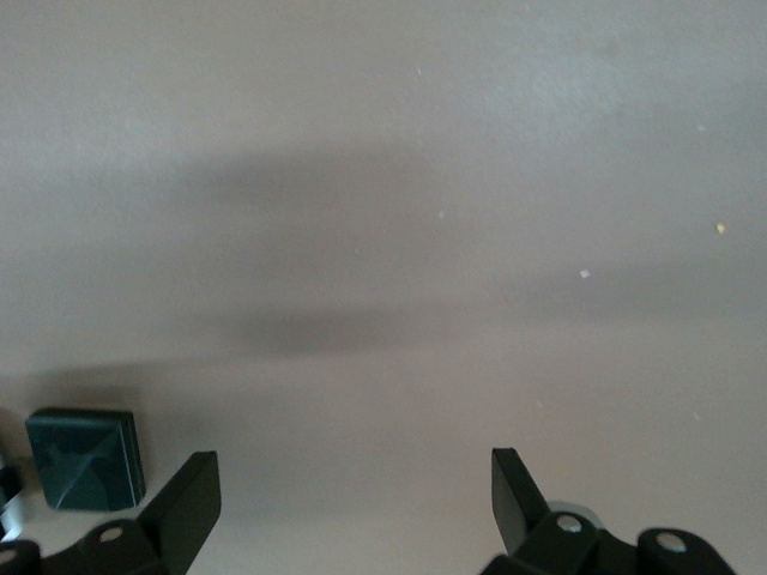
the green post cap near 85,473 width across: 8 cm
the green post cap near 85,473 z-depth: 34 cm
